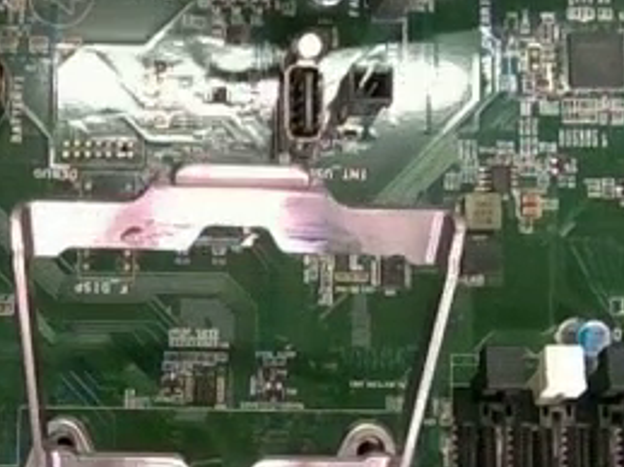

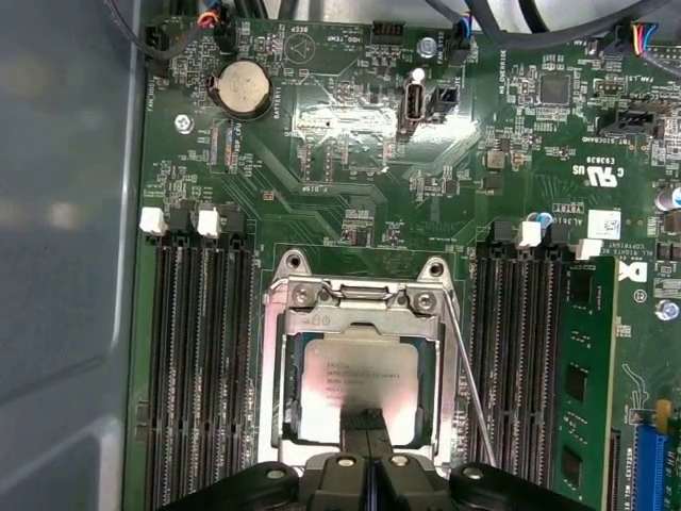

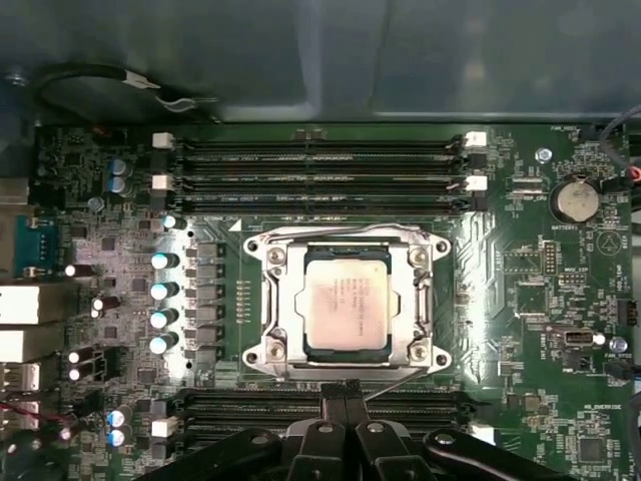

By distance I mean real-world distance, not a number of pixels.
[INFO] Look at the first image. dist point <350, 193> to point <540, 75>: 4.3 centimetres
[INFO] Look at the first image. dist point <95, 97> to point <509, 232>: 8.2 centimetres
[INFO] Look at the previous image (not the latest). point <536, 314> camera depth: 16.2 centimetres
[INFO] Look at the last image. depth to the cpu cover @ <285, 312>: 19.3 centimetres
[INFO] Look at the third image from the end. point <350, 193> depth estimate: 18.3 centimetres
